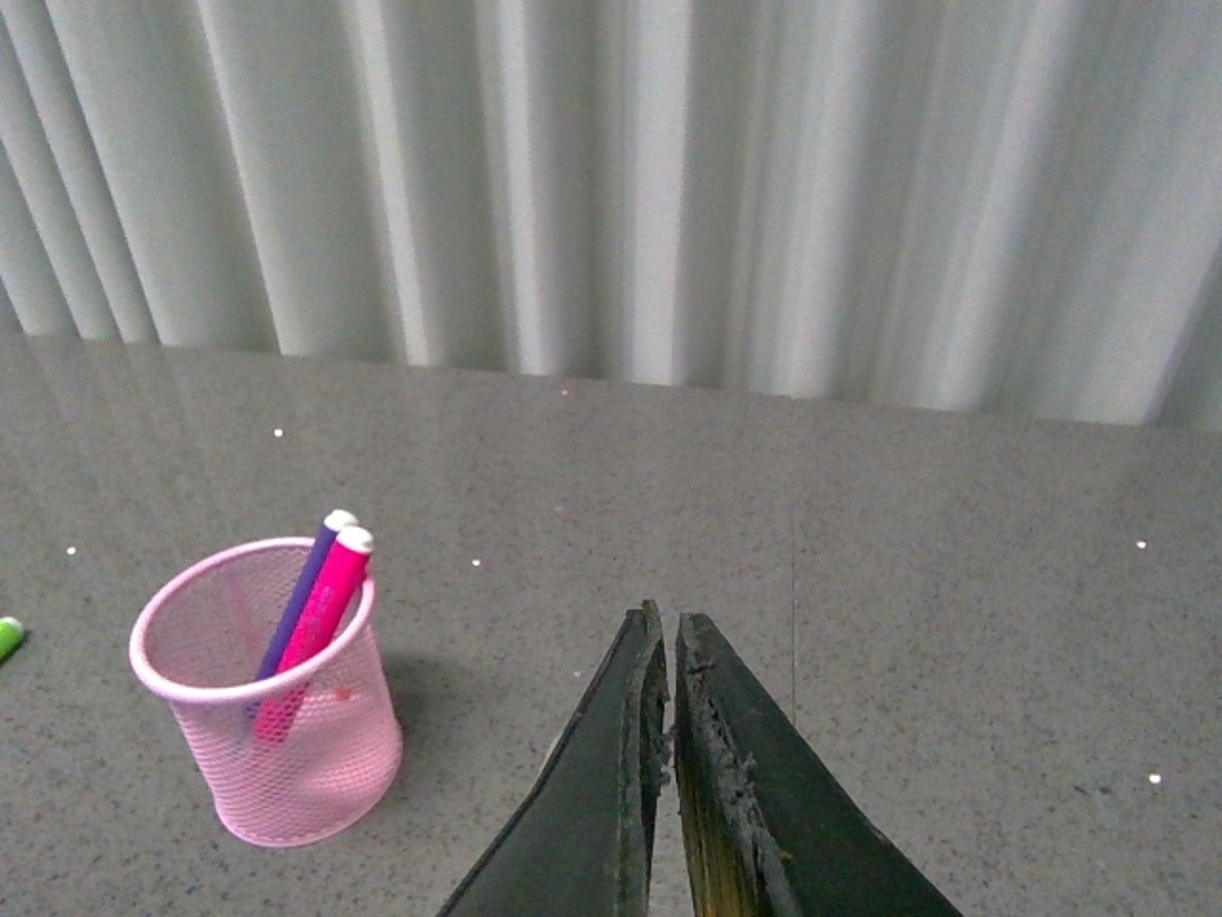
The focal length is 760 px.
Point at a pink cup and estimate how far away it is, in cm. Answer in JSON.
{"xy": [291, 791], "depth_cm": 29.3}
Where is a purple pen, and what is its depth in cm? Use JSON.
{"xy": [337, 516], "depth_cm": 30.8}
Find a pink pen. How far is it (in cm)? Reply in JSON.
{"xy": [340, 574], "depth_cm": 29.7}
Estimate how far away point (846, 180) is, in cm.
58.3
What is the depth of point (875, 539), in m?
0.49
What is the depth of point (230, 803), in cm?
29.8
